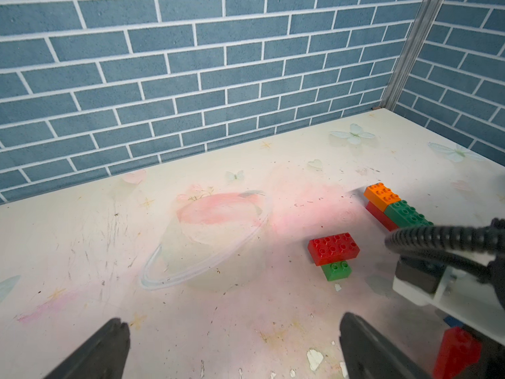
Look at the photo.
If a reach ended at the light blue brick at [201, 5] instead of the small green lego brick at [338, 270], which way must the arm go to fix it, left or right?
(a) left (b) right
b
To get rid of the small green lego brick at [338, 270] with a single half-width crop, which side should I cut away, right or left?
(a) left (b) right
b
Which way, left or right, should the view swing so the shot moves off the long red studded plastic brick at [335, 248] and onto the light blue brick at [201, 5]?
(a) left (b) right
a
